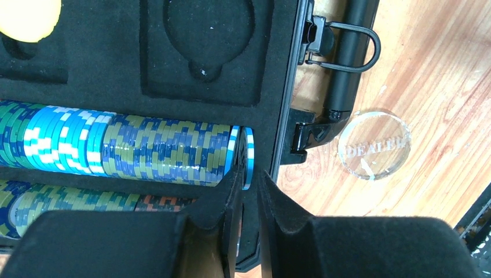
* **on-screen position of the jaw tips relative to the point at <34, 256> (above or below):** above
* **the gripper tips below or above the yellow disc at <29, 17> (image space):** below
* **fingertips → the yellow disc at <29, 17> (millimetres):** 150
